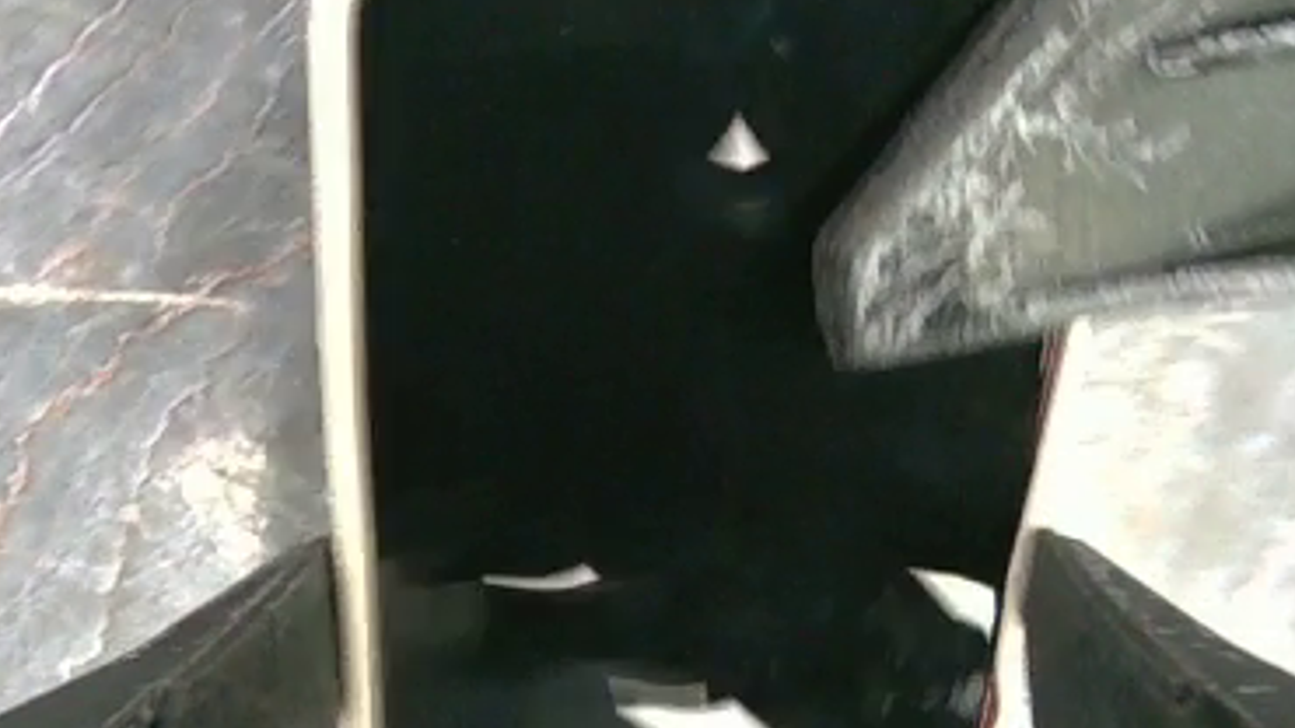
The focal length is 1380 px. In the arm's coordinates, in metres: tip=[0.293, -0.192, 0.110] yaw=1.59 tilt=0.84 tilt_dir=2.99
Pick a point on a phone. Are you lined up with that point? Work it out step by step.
Phone: at (673, 572)
Going straight down, the gripper lands at: (690, 575)
Error right in the image ≈ -0.002 m
Error up in the image ≈ 0.001 m
Image right, in the arm's axes = (cos(yaw), sin(yaw)) = (cos(1.59), sin(1.59)) = (-0.019, 1.000)
Image up, in the arm's axes = (-sin(yaw), cos(yaw)) = (-1.000, -0.019)
Move = error right * image right + error up * image up = -0.002 * (-0.019, 1.000) + 0.001 * (-1.000, -0.019) = (-0.001, -0.002) m
Goal = tip + move = (0.293, -0.192) + (-0.001, -0.002) = (0.292, -0.194) m
Length of the move = sqrt((-0.001)^2 + (-0.002)^2) = 0.002 m
Lined up (within 0.02 m)? 0.002 < 0.02, so yes
